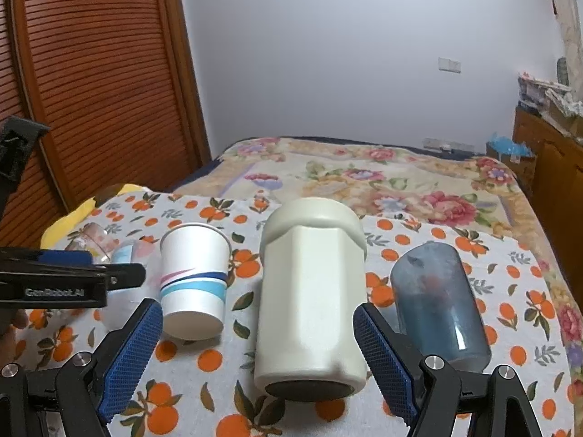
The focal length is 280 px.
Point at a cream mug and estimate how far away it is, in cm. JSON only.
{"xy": [311, 298], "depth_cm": 15.7}
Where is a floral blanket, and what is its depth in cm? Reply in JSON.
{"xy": [379, 180], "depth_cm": 95.6}
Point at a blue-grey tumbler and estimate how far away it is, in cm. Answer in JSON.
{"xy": [438, 303], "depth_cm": 15.5}
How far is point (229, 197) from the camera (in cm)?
88.5
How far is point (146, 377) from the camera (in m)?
0.193
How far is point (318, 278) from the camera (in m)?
0.166
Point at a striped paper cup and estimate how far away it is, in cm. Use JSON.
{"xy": [195, 280], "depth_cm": 20.7}
